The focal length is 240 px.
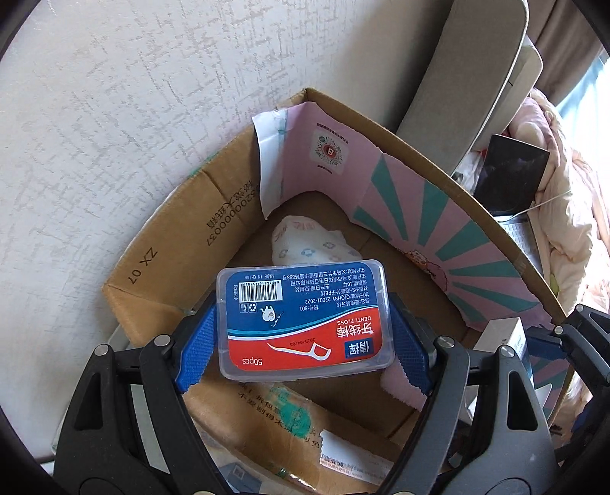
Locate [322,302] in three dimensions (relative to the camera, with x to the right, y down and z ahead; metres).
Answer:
(0.007, 0.024, 0.091)

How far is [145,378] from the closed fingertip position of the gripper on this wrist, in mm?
95

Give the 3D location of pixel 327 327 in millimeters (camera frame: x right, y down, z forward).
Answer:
(9, 33, 88)

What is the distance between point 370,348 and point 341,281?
3.1 cm

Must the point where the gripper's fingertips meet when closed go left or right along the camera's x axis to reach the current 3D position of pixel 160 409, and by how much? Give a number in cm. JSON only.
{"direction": "left", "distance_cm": 3.7}

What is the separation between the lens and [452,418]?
37mm

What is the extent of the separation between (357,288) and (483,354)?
60 millimetres

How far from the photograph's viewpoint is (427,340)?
0.222 ft

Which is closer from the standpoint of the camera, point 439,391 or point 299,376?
point 439,391

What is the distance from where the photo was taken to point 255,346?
0.09 meters

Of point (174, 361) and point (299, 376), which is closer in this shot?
point (174, 361)

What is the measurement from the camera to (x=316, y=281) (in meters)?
0.09

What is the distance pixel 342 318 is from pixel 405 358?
0.099 feet

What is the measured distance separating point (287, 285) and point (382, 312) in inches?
1.59

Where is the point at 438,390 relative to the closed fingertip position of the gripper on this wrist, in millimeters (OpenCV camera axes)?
(36, 5, -84)

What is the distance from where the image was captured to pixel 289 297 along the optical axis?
0.09 metres

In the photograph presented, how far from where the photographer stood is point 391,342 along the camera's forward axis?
85 mm

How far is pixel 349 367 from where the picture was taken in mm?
83

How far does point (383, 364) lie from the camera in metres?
0.08

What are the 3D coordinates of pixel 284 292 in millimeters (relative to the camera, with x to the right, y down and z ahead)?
(-8, 20, 92)

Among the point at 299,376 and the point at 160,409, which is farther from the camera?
the point at 299,376

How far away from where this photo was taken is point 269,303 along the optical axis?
0.09 m

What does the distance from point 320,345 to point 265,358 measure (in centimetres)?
2.2
